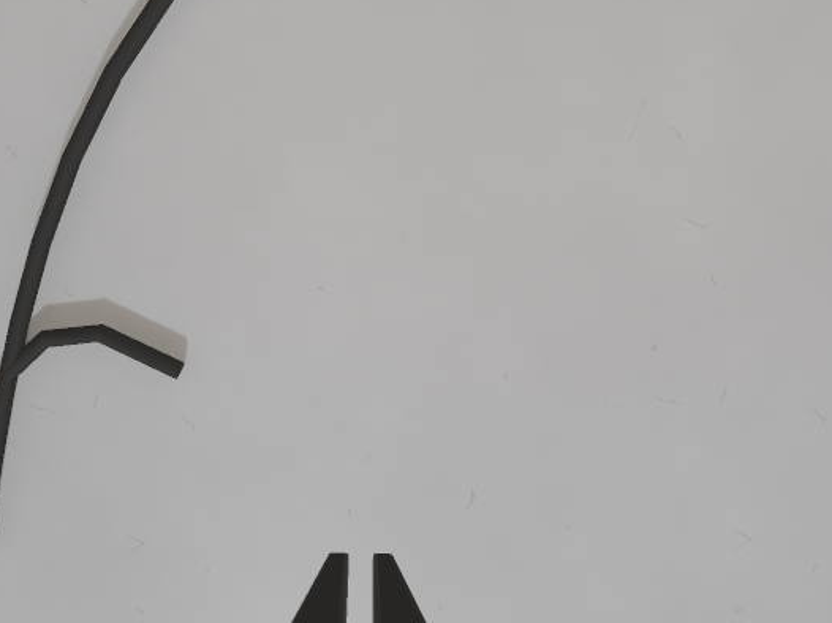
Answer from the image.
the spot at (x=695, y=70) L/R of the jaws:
right
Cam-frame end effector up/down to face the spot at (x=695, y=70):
up
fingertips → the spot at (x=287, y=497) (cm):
9.0
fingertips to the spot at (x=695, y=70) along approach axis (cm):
8.1
